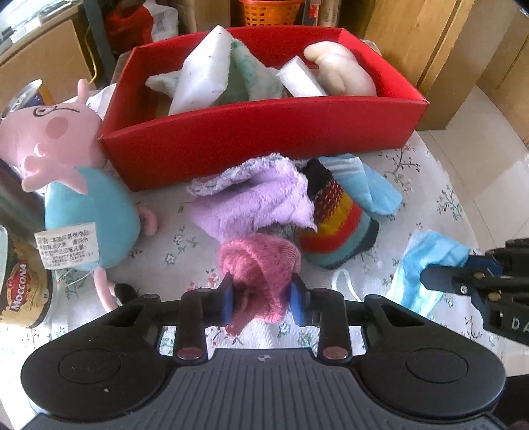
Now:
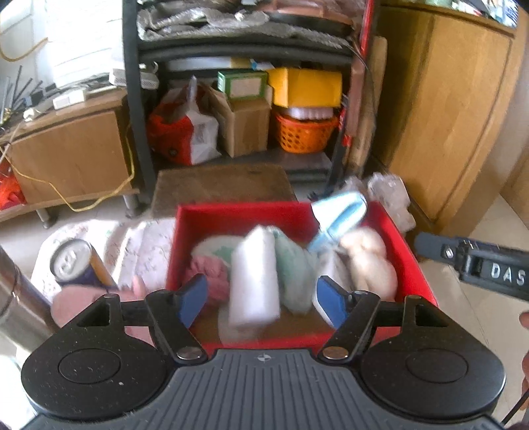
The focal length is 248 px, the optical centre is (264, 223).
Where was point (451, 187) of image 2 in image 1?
[429, 55]
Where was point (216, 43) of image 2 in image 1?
out of view
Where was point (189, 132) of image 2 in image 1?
[149, 24]
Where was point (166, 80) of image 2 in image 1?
out of view
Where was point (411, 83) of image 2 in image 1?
out of view
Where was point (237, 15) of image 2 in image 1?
out of view
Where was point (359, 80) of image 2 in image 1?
out of view
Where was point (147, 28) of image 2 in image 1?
out of view
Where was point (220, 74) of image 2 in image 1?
out of view
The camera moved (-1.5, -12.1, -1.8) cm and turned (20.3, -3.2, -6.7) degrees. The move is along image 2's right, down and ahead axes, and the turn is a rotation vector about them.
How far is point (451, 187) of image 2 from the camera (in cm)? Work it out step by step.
Match in image 1: (429, 55)
Lens distortion: too large to triangulate
Estimated depth: about 54.2 cm
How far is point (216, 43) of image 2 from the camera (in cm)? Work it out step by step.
Match in image 1: out of view, so can't triangulate
Estimated depth: about 42.9 cm
